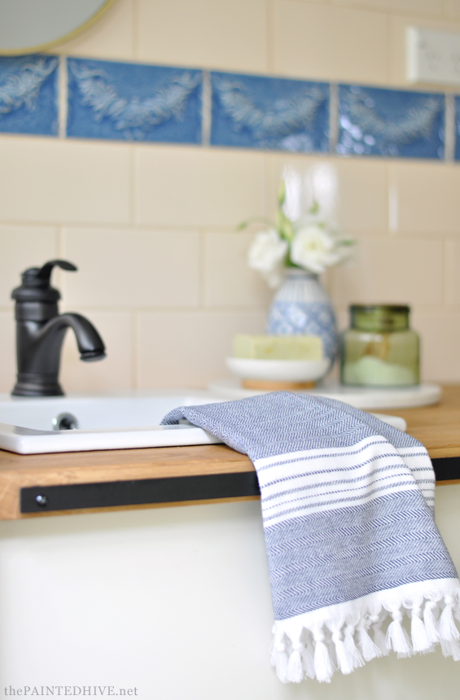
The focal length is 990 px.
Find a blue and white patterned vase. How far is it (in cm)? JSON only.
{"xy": [304, 310], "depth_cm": 135.3}
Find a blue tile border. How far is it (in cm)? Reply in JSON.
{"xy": [133, 101], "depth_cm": 138.8}
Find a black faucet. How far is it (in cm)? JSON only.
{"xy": [47, 333], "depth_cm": 124.2}
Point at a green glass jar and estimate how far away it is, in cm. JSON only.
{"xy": [380, 347], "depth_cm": 131.8}
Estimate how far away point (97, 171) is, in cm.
138.0
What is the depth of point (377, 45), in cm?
149.9
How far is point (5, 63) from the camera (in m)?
1.339
